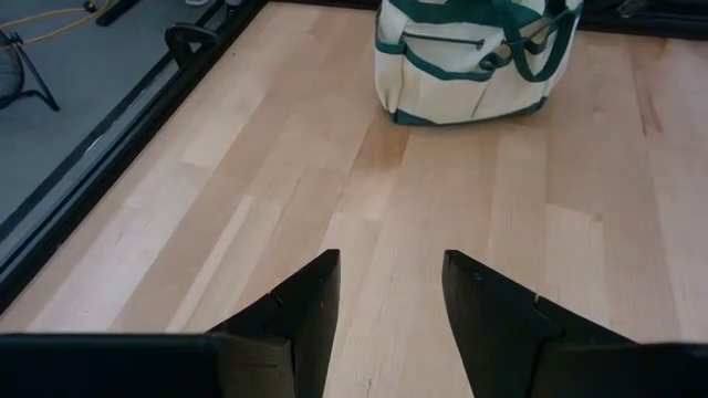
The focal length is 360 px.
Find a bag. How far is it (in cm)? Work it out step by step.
Location: (450, 43)
Edges: (375, 62), (566, 62)
Span in pixels = 566 - 375 = 191 px
Physical span ≈ 17.8 cm
Depth = focal length * physical span / span in pixels = 360 * 17.8 / 191 = 33.5 cm
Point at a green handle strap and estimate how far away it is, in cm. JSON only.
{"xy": [566, 17], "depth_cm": 29.4}
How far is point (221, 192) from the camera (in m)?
0.361
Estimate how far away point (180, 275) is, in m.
0.312
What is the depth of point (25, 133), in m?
1.761
